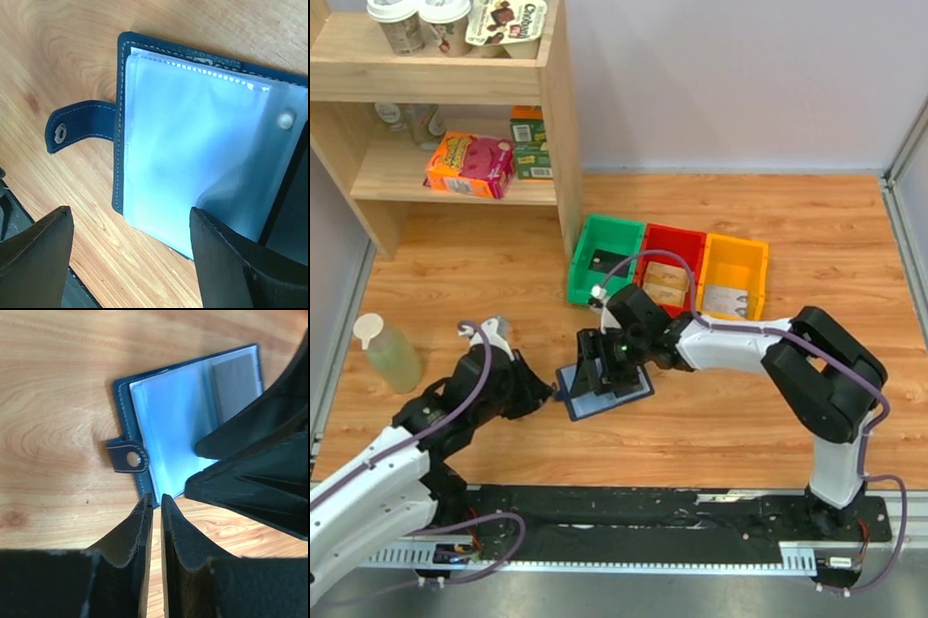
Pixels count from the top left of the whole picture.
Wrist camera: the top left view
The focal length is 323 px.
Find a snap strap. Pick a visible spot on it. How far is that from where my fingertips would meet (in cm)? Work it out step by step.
Where the fingertips would meet: at (121, 214), depth ≈ 14.9 cm
Snap strap: at (78, 126), depth ≈ 16.4 cm
Forward = object depth - fingertip depth = 16.4 - 14.9 = 1.5 cm
Right of the fingertips ≈ -2.2 cm
Down from the fingertips ≈ -4.3 cm
Distance = √(forward² + right² + down²) = √(1.5² + (-2.2)² + (-4.3)²) = 5.1 cm
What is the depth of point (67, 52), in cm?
18.0
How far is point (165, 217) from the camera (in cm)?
16.0
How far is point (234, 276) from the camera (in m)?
0.085
